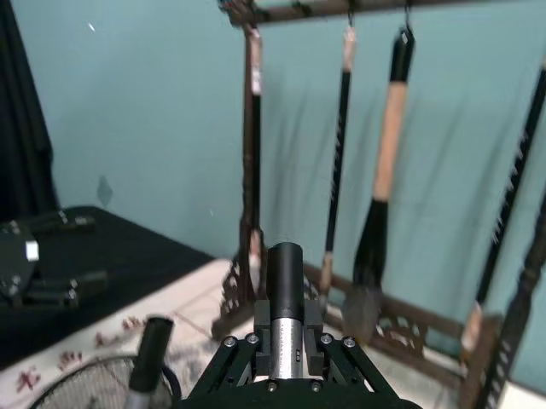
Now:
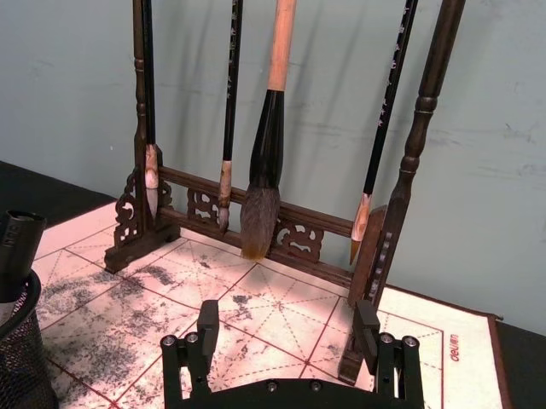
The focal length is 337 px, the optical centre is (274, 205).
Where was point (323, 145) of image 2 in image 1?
[420, 224]
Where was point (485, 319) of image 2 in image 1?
out of view
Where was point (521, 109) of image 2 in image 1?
out of view
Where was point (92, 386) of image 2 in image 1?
out of view
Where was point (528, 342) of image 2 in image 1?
out of view
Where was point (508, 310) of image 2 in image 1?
out of view
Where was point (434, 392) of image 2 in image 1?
out of view
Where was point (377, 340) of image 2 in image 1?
on the gripper
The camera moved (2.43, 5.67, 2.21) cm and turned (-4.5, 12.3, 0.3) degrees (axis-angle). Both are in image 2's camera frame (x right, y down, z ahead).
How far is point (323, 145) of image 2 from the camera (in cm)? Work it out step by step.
In image 1: (420, 224)
Lens distortion: small
With the camera's turn undone = (420, 224) rotated by (4.5, -12.3, -0.3) degrees = (340, 197)
Shift in y = 197 - 145 = 52 px
Pixels from centre = 197 - 205 = -8 px
Depth = (focal length * move down - pixels from centre * move ahead) / shift = (337 * 5.67 - (-8) * 2.21) / 52 = (1910.79 - (-17.68)) / 52 = 1928.47 / 52 = 37.1 cm
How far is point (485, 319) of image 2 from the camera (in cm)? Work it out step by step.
In image 1: out of view, so can't triangulate
Depth ≈ 32.6 cm
